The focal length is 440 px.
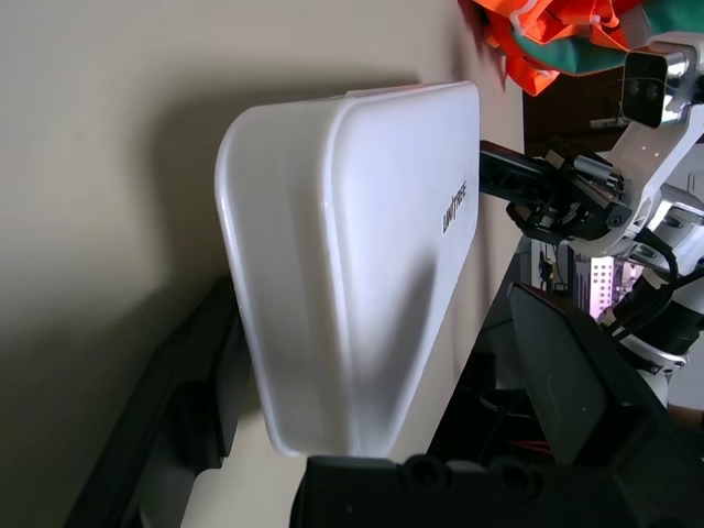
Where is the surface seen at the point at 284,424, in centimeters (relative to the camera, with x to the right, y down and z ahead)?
(-1.6, 3.6, 9.9)

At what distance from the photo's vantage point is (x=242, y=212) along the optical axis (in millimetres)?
82

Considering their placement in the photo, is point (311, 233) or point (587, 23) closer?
point (311, 233)

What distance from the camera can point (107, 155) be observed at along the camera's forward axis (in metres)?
0.091

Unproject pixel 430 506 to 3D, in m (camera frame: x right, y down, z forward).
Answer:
(0.011, 0.034, 0.060)

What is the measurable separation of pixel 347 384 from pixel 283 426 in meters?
0.022

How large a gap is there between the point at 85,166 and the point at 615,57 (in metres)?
0.405

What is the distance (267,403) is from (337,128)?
0.202ft

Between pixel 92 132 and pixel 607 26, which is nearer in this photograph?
pixel 92 132

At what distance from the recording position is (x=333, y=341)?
8.6 cm

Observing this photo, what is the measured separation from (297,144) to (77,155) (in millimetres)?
46

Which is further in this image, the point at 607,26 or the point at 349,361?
the point at 607,26

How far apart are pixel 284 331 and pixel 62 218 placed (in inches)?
1.91

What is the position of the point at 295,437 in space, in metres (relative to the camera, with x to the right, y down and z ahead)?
(-0.013, 0.040, 0.100)

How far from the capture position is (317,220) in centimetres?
7.7

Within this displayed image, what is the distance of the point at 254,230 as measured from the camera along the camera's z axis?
8.2cm

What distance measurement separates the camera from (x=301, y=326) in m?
0.087

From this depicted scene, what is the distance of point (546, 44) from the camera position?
1.142 ft

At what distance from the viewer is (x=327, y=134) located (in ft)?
0.250

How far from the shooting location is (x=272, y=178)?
7.8 centimetres

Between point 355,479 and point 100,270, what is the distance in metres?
0.067
